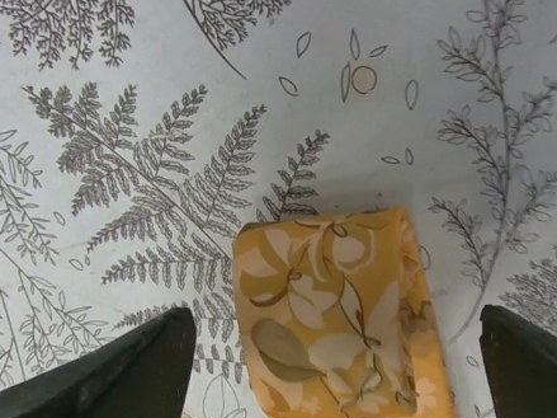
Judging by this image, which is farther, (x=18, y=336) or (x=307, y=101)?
(x=18, y=336)

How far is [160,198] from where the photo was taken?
7.07 inches

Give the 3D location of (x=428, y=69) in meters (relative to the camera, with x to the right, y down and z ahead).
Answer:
(0.042, -0.039, 0.152)

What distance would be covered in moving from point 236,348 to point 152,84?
0.304 ft

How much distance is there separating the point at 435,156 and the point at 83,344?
0.142 m

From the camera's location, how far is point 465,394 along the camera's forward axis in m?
0.187

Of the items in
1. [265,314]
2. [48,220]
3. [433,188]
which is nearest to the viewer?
[265,314]

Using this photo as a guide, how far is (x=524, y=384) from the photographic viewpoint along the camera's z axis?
0.349ft

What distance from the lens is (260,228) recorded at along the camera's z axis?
15.5cm

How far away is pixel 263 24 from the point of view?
0.511 ft

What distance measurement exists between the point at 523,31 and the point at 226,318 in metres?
0.129

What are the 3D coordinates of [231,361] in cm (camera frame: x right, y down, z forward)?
(-1.7, 5.5, 19.8)

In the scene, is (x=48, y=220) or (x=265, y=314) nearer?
(x=265, y=314)

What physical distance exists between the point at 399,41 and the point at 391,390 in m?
0.094

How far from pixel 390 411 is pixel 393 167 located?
0.070m

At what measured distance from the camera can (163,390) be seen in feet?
0.407

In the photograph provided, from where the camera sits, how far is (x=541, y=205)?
159 millimetres

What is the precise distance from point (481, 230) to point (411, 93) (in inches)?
1.88

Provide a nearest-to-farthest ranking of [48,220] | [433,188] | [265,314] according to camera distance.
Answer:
[265,314] → [433,188] → [48,220]

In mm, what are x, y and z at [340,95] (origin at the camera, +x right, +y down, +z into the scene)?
(18, -32, 159)

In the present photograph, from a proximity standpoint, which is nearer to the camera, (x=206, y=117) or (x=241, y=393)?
(x=206, y=117)

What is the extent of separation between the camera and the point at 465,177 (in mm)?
160

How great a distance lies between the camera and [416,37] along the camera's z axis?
0.149 metres
